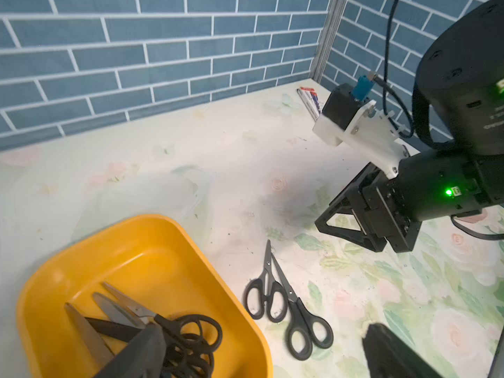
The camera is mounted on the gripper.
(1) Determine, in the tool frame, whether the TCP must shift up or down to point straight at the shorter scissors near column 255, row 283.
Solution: down
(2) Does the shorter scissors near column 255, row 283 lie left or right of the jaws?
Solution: left
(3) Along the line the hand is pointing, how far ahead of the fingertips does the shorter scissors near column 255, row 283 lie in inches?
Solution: 7.2 inches
